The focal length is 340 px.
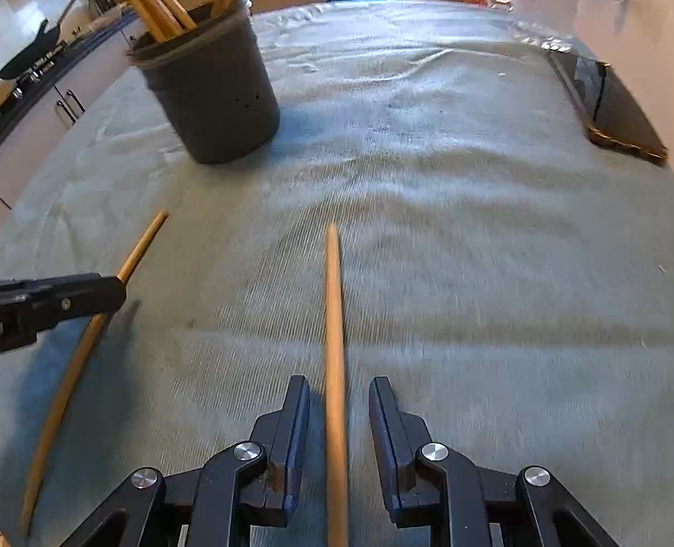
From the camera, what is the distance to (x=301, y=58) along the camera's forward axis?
288 mm

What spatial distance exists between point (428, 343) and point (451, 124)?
0.150m

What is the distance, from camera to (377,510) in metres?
0.102

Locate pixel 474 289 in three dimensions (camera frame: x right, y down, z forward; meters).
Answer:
(0.061, 0.006, 0.141)

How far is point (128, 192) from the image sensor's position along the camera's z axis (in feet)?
0.744

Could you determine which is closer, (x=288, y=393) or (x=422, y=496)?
(x=422, y=496)

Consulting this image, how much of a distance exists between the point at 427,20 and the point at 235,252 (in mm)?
364

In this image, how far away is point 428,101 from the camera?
21.8 cm

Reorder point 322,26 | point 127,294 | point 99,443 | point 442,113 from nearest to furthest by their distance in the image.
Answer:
point 99,443
point 127,294
point 442,113
point 322,26

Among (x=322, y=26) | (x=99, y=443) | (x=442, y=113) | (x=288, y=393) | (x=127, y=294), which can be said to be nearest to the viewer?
(x=288, y=393)

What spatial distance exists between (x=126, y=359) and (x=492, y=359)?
179mm

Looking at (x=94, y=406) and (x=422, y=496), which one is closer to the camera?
(x=422, y=496)

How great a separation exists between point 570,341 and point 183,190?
0.241 metres

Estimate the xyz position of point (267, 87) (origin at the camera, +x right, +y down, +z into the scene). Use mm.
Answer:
(-46, -126, 200)

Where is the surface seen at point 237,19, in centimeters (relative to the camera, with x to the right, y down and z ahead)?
(-5.4, -14.3, 14.4)

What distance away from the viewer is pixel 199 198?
20.3 centimetres

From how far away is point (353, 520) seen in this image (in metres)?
0.101

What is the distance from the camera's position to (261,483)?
0.219ft

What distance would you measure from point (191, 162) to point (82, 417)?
0.616ft

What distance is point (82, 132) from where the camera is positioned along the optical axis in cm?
33.6

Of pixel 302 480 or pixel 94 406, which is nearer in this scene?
pixel 302 480

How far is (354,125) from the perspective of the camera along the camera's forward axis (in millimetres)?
213

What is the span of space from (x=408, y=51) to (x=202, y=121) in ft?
0.676
